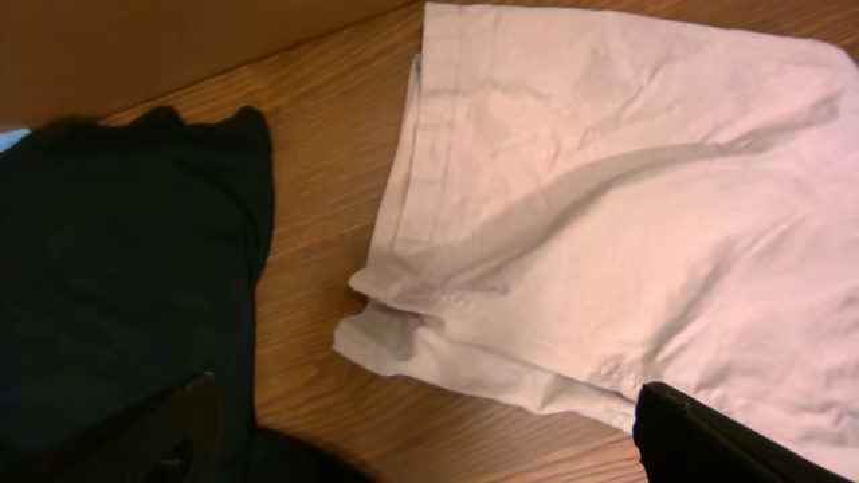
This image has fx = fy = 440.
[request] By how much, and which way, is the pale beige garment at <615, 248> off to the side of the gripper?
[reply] Something like 14.0 centimetres right.
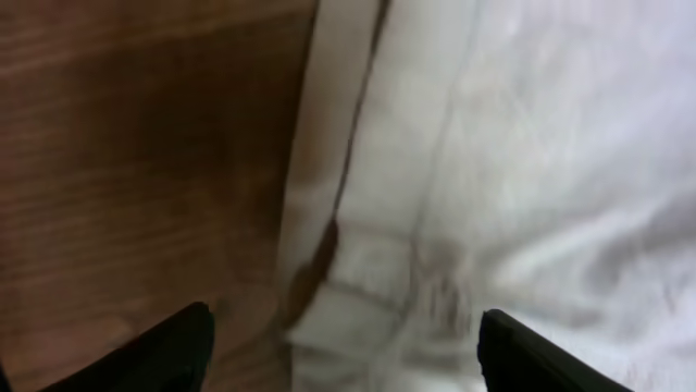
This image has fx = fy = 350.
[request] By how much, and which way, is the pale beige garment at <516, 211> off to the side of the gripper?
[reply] Something like 6.3 centimetres right.
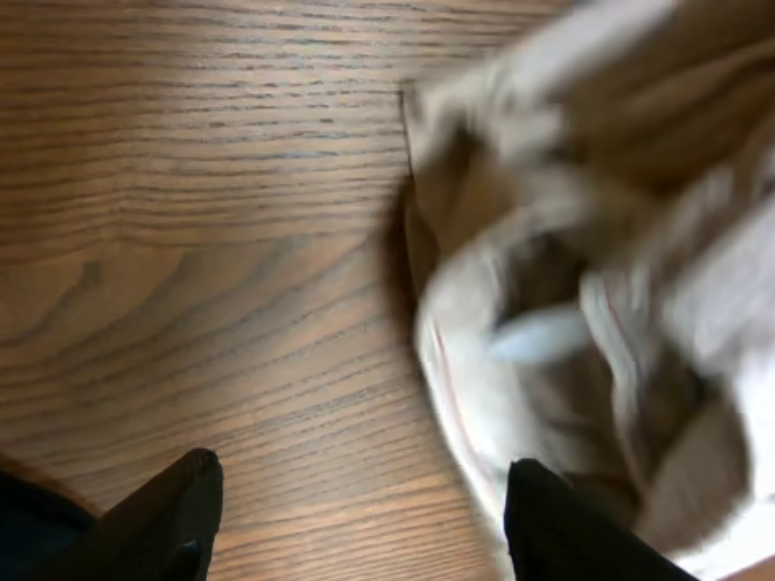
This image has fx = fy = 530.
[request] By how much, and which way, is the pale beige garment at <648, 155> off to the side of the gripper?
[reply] Something like 10.7 centimetres right.
